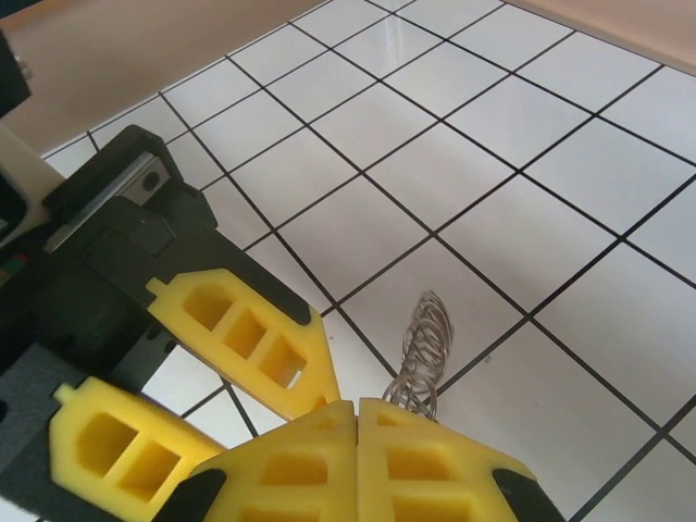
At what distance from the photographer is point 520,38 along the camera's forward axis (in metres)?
0.479

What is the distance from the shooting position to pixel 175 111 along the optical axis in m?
0.520

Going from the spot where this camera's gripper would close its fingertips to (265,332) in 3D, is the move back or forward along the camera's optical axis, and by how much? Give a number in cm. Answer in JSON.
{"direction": "forward", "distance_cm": 2.1}

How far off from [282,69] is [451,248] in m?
0.336

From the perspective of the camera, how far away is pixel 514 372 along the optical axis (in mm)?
285

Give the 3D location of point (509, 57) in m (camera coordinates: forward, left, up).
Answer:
(0.465, -0.176, 0.227)

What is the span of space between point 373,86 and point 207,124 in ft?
0.640

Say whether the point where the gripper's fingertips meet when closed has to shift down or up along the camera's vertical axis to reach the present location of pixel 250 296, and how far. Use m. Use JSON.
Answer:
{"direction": "up", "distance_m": 0.027}

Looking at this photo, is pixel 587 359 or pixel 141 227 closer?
pixel 141 227

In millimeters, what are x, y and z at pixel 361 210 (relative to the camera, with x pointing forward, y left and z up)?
(383, -12, 49)

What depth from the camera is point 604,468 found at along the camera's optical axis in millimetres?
247

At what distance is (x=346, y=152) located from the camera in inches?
16.82

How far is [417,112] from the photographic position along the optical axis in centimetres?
44.2

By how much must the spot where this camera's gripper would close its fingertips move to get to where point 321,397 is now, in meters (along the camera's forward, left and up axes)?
(0.016, 0.009, 0.001)

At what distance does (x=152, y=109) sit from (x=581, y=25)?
0.513 m

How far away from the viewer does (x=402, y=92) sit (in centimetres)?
46.2

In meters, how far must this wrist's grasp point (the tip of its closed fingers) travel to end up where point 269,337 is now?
0.031

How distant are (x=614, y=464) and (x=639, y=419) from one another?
33mm

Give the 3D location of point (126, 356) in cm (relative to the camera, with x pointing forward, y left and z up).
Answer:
(13.1, 6.8, -2.8)

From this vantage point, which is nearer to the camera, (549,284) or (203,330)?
(203,330)

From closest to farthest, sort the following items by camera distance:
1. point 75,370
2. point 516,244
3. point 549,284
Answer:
point 75,370 < point 549,284 < point 516,244

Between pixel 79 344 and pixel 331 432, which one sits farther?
pixel 79 344

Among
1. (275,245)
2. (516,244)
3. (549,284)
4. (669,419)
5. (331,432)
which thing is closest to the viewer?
(331,432)

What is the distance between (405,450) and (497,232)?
0.994 feet

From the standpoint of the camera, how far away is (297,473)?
0.239 ft

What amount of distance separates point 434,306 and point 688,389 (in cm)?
16.3

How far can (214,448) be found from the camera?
10.0 cm
